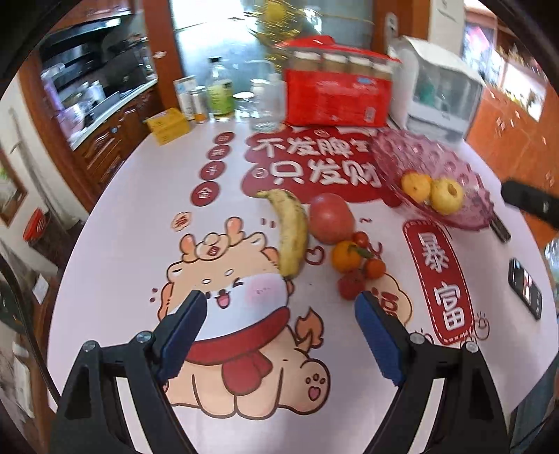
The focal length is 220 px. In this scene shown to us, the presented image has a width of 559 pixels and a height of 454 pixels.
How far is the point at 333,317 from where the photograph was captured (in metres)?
0.233

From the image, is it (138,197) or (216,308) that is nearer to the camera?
(216,308)

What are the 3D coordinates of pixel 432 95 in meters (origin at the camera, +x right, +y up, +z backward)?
(0.417, 0.382, -0.372)

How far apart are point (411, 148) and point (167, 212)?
51.1 cm

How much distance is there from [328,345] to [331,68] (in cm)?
53.7

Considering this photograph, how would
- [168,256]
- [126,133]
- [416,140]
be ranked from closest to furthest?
[168,256] < [416,140] < [126,133]

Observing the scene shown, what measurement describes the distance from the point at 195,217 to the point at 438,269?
15.50 inches

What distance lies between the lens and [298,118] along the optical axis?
47.3 cm

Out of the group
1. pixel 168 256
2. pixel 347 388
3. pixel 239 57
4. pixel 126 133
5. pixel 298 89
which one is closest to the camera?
pixel 347 388

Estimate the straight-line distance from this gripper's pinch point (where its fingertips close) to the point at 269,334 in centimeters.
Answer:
12.2

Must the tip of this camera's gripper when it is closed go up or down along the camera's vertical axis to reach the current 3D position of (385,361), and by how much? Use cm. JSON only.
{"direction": "down", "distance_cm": 1.7}

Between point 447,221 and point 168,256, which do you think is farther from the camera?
point 168,256

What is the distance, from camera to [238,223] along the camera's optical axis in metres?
0.319

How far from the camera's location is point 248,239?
0.990ft

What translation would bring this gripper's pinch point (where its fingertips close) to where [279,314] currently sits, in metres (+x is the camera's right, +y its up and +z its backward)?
(0.002, -0.055, -0.109)

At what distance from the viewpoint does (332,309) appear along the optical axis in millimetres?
239

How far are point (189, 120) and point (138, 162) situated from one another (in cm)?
23.1

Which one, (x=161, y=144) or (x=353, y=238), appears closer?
(x=353, y=238)

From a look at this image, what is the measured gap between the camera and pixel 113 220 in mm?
341

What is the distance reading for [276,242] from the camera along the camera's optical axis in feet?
0.975

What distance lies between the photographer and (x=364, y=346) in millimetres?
210

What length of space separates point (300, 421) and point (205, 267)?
226mm

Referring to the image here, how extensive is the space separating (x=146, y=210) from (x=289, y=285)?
0.298 metres

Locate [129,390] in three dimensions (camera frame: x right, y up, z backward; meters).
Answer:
(-0.193, -0.199, -0.172)

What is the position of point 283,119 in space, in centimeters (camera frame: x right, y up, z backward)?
(1.3, 30.7, -50.2)

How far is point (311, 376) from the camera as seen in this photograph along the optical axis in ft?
0.640

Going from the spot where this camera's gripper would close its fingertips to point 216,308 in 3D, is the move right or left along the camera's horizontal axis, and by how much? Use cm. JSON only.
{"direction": "left", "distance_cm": 7.5}
